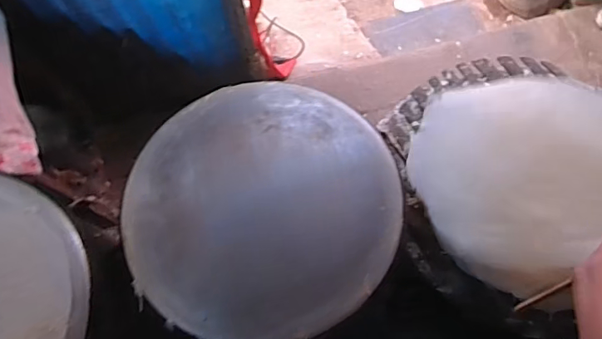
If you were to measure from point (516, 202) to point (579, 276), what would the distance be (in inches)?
5.22

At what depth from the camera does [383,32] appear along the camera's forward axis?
1.98 metres

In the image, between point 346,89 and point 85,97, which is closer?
point 85,97

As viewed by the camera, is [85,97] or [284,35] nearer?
[85,97]

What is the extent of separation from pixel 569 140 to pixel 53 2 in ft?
3.70

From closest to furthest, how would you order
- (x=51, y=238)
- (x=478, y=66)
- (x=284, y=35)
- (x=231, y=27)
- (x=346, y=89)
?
(x=51, y=238)
(x=478, y=66)
(x=231, y=27)
(x=346, y=89)
(x=284, y=35)

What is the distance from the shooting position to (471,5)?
2.01 m

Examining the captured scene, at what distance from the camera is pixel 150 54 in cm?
141.5

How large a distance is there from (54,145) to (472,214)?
1206 millimetres

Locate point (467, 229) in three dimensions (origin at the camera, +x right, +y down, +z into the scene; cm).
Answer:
(24.5, 8.9, 68.3)

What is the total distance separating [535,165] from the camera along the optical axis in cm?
66.6

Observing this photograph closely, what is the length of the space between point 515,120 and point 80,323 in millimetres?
654

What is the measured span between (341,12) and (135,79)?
0.93 m

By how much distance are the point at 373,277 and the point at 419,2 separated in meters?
1.83

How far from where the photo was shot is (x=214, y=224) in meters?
0.63

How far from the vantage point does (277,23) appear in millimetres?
1876

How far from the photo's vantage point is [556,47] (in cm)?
163.5

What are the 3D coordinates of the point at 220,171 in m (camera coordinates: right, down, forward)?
(-0.110, 0.003, 0.665)

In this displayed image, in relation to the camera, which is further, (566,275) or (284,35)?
(284,35)

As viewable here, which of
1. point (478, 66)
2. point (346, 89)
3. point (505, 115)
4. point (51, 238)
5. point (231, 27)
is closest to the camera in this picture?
point (51, 238)

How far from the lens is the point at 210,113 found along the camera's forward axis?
70.9cm

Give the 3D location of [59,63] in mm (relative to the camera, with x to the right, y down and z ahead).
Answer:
(-649, -285, 1336)

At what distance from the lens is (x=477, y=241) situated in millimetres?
676
